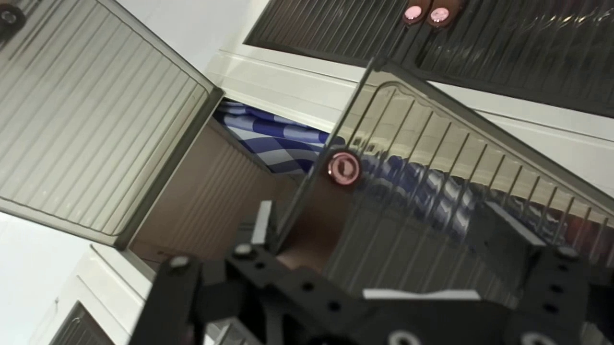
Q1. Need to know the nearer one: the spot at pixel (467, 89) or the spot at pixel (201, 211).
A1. spot at pixel (467, 89)

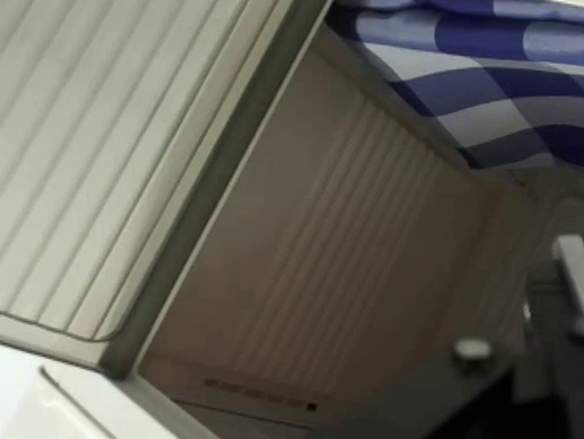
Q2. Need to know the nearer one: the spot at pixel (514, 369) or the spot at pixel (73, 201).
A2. spot at pixel (514, 369)

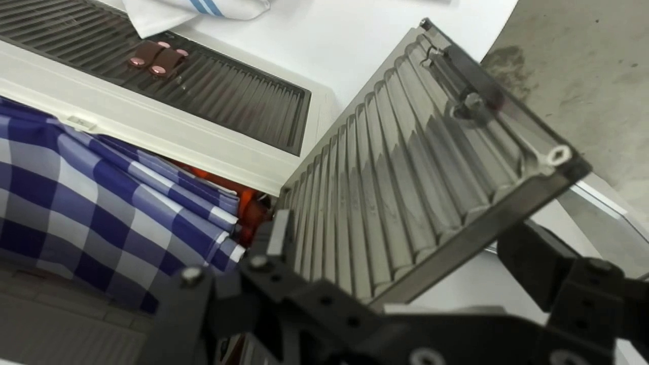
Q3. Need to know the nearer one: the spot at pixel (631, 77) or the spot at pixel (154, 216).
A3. spot at pixel (154, 216)

